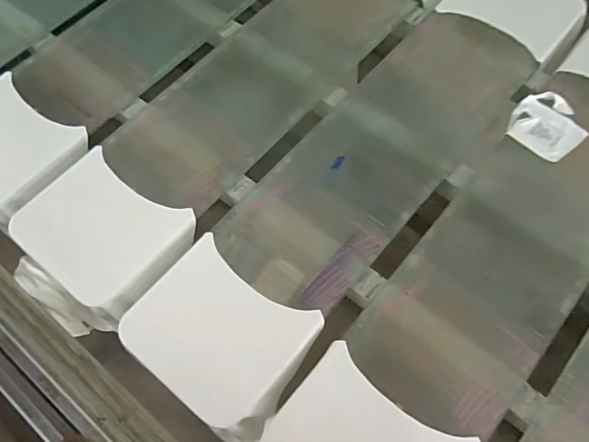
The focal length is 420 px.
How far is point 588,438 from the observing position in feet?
1.45

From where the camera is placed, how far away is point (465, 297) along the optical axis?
52.6cm

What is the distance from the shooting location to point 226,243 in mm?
570

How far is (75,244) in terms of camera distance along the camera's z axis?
0.57m

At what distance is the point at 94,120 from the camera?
0.69m

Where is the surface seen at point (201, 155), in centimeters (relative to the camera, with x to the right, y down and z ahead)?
(-13.6, -9.2, 64.3)

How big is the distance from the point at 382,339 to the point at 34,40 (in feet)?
2.50

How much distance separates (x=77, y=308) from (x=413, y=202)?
0.49m

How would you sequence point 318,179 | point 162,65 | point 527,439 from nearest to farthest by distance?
1. point 527,439
2. point 318,179
3. point 162,65

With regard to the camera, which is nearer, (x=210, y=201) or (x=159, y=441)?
(x=159, y=441)

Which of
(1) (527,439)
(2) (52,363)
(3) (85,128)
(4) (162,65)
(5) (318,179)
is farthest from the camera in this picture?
(4) (162,65)

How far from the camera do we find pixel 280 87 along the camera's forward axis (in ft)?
2.26

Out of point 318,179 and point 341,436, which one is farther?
point 318,179

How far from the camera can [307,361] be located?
0.50m

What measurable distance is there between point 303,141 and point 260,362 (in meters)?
0.33

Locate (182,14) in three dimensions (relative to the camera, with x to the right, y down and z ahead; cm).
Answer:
(-19.1, -34.7, 78.0)

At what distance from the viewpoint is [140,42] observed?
29.70 inches

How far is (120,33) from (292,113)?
1.093ft

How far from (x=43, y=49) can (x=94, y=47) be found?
0.09 m

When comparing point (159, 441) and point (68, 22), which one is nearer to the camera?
point (159, 441)

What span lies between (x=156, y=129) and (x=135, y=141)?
3.7 cm

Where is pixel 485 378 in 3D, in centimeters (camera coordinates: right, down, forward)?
(22.3, 18.4, 47.2)

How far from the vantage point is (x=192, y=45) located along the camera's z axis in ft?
2.52
